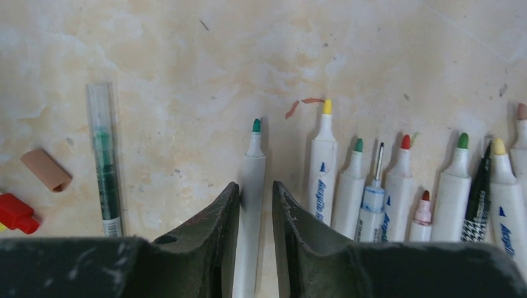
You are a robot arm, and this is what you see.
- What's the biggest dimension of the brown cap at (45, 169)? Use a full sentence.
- The maximum extent of the brown cap at (45, 169) is roughly 3.2 centimeters.
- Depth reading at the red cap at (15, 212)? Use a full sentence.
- The distance from the camera to the red cap at (15, 212) comes out to 17.8 centimeters.
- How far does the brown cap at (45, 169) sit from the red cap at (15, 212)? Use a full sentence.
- The distance of the red cap at (15, 212) from the brown cap at (45, 169) is about 4.0 centimeters.
